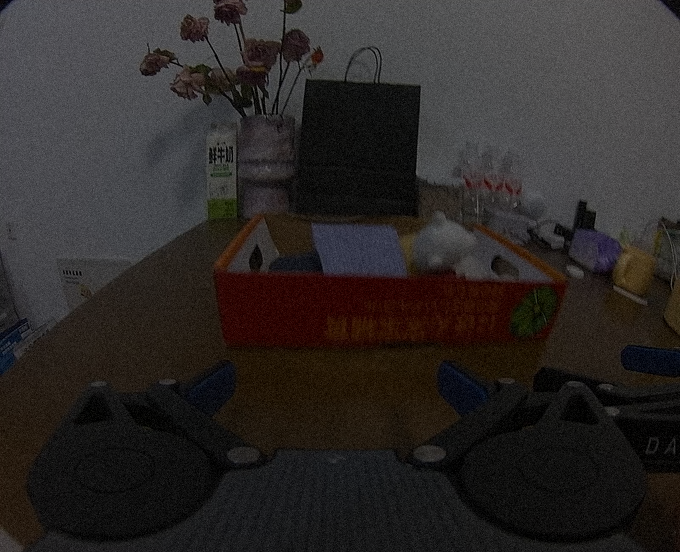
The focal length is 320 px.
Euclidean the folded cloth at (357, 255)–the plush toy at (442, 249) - 0.09 m
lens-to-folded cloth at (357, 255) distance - 0.33 m
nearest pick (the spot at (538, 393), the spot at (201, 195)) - The spot at (538, 393)
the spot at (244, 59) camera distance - 0.48 m
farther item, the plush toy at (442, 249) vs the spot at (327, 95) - The spot at (327, 95)
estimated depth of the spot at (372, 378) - 0.24 m
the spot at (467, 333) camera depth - 0.27 m
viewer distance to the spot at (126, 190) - 0.79 m
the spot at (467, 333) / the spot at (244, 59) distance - 0.60 m
